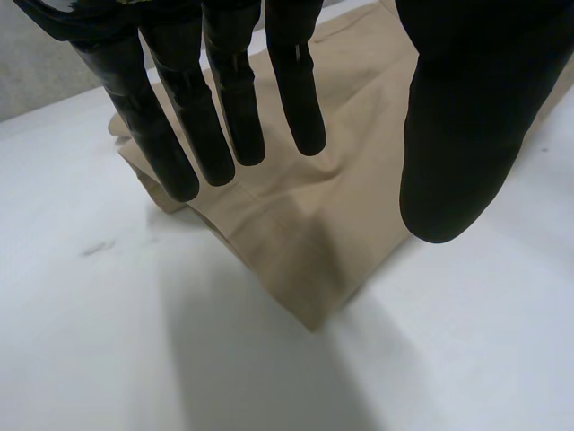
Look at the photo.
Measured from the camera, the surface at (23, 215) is 348 mm away.
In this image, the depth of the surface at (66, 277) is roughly 256 mm.
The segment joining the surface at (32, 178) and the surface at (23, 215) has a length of 97 mm.
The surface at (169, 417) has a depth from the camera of 166 mm.
